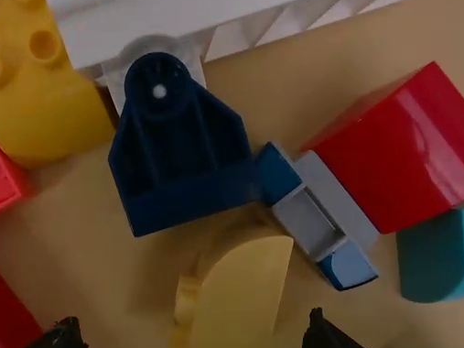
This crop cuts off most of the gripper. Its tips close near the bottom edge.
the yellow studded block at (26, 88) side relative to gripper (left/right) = left
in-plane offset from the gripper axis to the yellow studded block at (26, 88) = 43 millimeters left / 60 millimeters up
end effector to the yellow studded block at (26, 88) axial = 27 millimeters
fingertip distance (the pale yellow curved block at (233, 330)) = 15 millimeters
